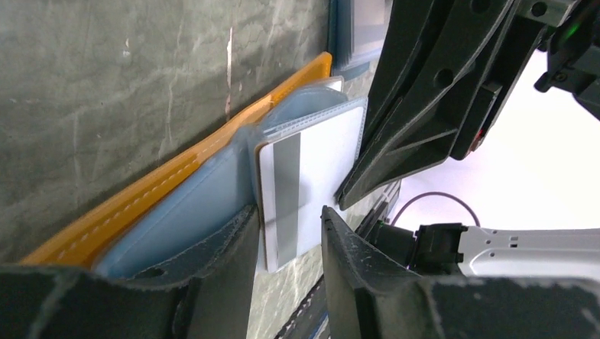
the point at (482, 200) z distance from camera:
714 millimetres
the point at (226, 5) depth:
132 millimetres
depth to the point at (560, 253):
364 millimetres
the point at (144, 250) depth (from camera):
101 millimetres
